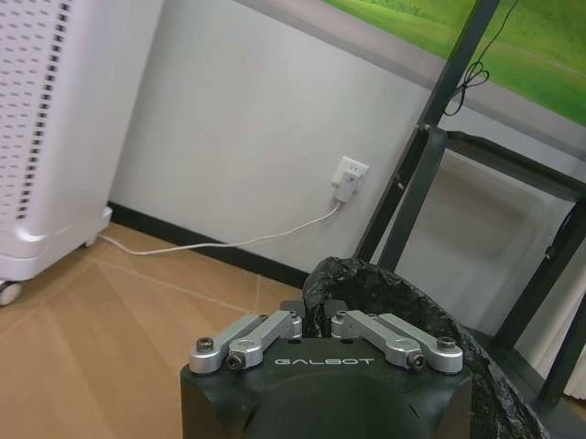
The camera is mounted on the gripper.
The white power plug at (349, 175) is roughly 0.08 metres across.
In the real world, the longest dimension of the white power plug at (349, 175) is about 0.12 metres.
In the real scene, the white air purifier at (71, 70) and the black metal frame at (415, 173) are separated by 0.67 metres, point to point.
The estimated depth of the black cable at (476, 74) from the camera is 0.91 metres.
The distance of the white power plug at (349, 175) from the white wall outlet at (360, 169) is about 0.04 metres.
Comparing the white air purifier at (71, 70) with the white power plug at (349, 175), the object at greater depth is the white power plug.
